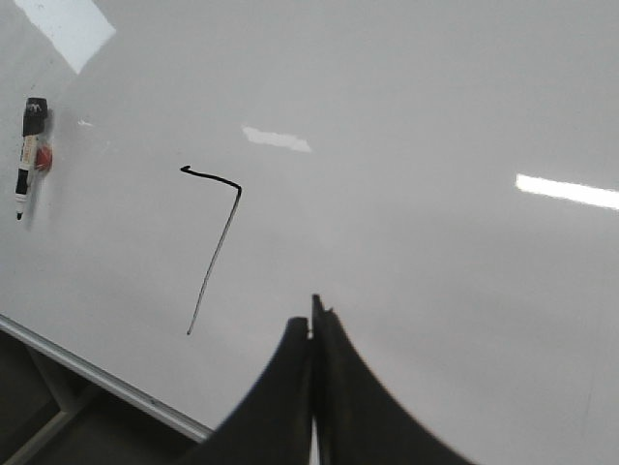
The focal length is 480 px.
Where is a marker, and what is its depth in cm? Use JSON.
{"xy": [35, 113], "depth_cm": 55.1}
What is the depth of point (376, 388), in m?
0.080
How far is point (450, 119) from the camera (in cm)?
36.2
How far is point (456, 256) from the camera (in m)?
0.350
